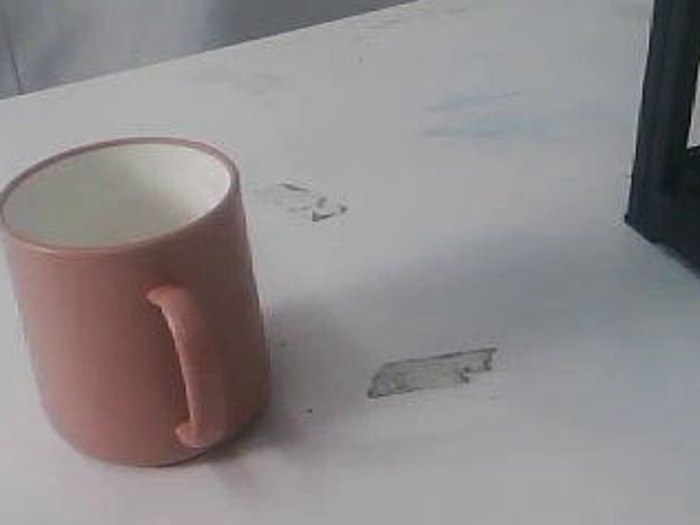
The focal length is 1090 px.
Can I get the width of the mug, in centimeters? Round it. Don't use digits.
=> eight centimetres
